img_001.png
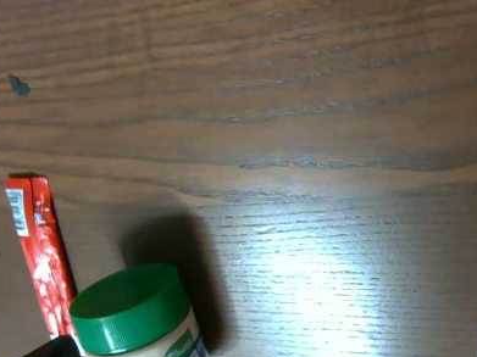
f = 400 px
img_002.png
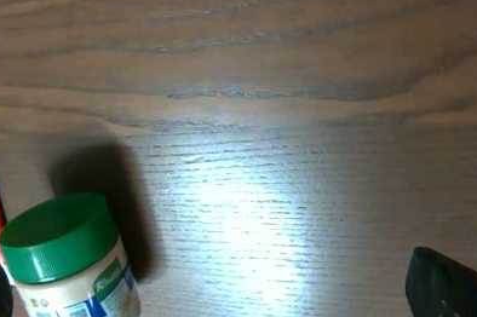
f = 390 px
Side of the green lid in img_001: left.
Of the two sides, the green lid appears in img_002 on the left.
